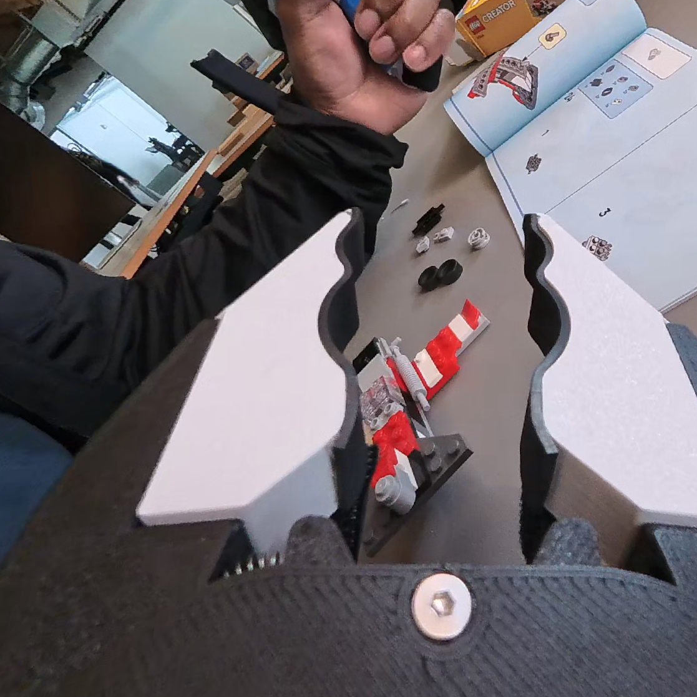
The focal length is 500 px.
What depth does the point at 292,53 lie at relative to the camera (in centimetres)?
29.0

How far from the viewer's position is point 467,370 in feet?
0.746

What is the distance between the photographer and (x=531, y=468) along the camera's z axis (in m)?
0.077

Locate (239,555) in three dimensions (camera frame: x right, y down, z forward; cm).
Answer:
(-1.2, 2.4, 7.1)

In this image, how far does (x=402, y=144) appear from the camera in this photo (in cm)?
32.7

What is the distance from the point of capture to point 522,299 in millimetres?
221

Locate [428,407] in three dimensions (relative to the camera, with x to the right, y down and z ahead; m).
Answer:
(0.037, 0.023, 0.217)

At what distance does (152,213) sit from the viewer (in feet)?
7.831

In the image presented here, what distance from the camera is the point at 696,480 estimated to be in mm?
63

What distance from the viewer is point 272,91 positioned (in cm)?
161.8

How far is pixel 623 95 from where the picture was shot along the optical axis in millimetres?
233

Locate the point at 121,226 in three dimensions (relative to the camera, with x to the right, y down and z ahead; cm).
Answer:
(-146.7, -88.6, 368.8)
